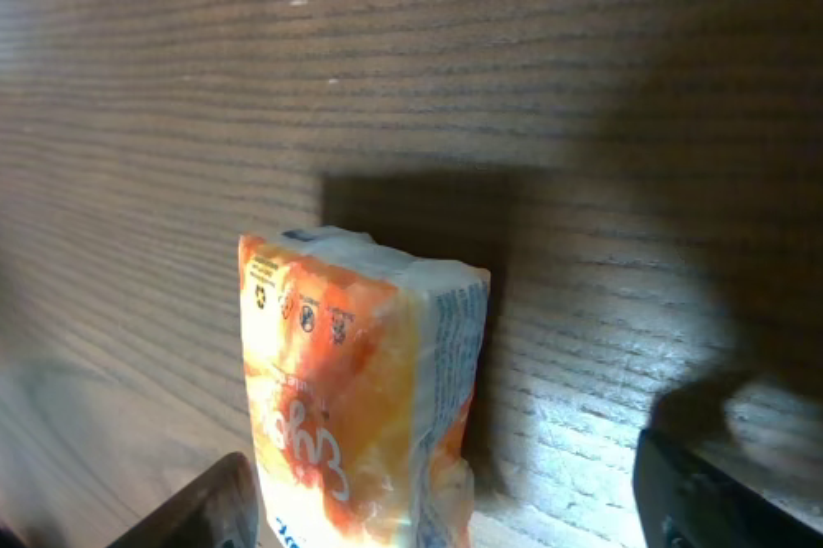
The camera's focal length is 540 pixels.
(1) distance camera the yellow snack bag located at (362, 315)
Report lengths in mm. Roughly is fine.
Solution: 81 millimetres
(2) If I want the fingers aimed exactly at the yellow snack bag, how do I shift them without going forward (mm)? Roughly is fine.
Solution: 10 millimetres left and 34 millimetres up
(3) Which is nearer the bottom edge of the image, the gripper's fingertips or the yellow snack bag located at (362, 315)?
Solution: the gripper's fingertips
